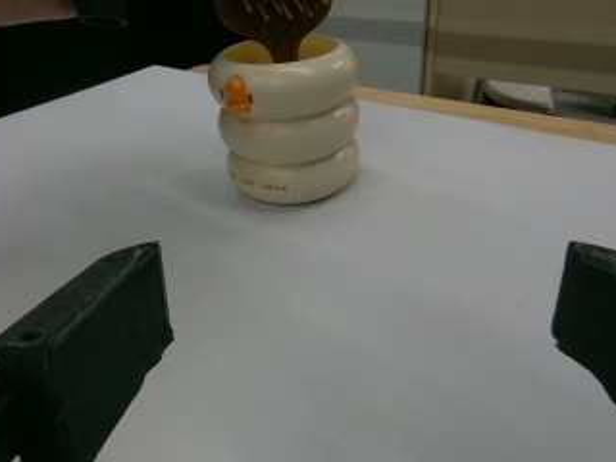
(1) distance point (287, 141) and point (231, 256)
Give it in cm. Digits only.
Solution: 8.3
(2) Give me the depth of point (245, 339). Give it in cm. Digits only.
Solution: 21.4
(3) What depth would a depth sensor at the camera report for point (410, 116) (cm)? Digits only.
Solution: 42.3
